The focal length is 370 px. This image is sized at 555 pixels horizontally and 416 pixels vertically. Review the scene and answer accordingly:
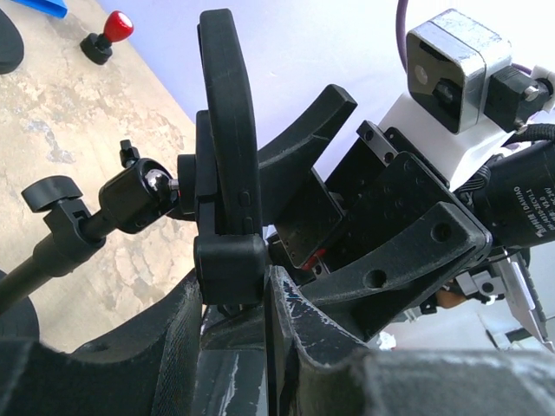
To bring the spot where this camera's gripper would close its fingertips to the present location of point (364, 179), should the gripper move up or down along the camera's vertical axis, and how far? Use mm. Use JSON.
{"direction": "up", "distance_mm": 43}

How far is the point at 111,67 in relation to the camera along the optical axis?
0.571 metres

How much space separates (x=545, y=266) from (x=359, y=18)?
279.0 centimetres

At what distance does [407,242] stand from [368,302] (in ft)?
0.137

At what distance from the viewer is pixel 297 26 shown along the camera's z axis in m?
0.676

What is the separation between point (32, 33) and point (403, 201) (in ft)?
1.655

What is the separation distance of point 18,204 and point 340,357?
0.346 metres

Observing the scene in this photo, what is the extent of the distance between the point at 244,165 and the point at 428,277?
9.9 centimetres

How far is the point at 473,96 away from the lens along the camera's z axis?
16.4cm

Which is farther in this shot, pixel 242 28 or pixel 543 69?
pixel 242 28

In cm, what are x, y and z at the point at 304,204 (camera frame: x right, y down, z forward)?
(1.7, -0.2, 23.4)

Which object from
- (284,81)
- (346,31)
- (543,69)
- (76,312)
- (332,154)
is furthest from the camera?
(332,154)

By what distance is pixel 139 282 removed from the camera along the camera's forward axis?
0.396 metres

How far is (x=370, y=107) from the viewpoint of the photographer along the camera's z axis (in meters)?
0.726

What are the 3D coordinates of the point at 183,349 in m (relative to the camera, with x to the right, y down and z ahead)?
(-0.021, 0.032, 0.082)

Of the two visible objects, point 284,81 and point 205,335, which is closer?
point 205,335

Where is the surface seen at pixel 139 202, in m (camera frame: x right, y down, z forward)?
(-0.064, -0.003, 0.169)

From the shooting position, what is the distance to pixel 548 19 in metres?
0.580

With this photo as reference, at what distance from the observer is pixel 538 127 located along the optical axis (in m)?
0.217

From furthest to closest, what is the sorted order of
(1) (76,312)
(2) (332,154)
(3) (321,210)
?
(2) (332,154) > (1) (76,312) > (3) (321,210)

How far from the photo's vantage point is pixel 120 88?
0.558 meters

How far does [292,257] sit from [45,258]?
0.461 ft

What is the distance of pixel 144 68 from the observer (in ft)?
2.176

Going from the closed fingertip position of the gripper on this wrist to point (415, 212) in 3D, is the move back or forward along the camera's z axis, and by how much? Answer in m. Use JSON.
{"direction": "forward", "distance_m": 0.034}

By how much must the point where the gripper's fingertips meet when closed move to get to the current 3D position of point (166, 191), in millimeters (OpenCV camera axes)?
(-38, -34, 28)

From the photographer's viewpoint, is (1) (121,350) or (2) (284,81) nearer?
(1) (121,350)

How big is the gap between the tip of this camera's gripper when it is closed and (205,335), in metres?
0.036
